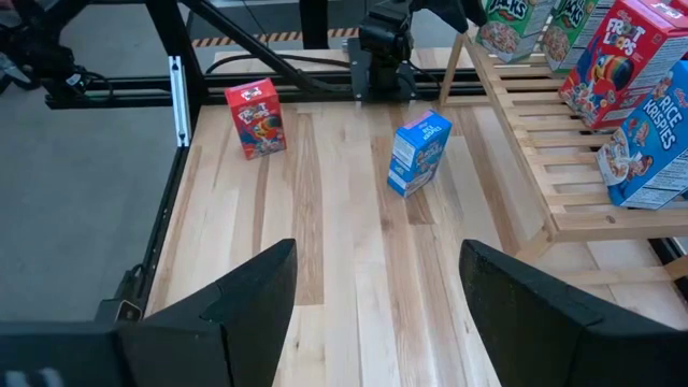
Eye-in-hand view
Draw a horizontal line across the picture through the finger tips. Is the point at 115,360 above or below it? below
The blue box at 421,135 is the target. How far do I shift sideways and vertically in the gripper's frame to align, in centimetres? 9.3 cm right; 3.4 cm down
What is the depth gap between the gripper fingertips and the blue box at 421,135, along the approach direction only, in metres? about 0.383 m
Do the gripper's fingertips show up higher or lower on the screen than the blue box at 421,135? lower
